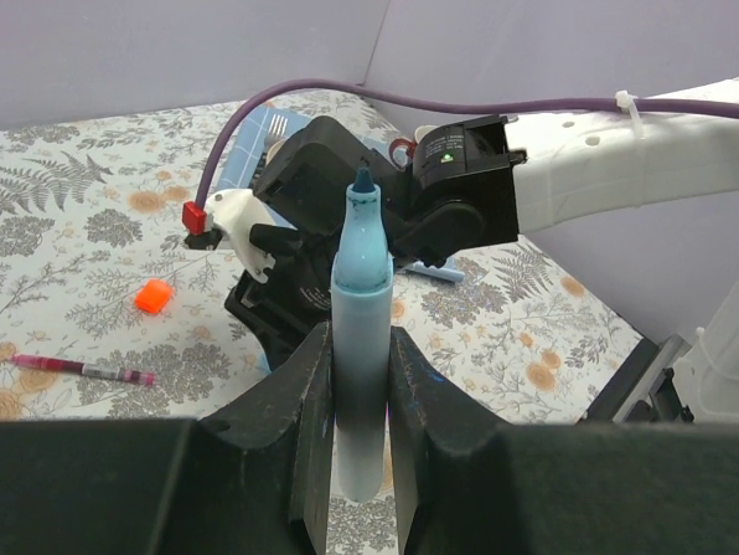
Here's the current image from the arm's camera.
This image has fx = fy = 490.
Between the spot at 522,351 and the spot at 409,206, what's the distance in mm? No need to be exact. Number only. 372
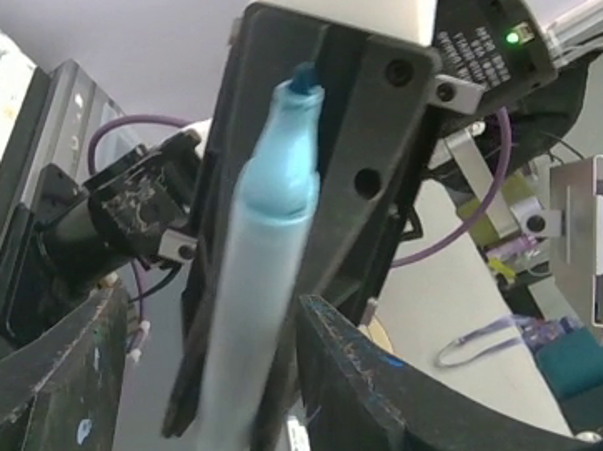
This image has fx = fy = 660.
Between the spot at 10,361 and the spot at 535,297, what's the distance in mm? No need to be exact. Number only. 3080
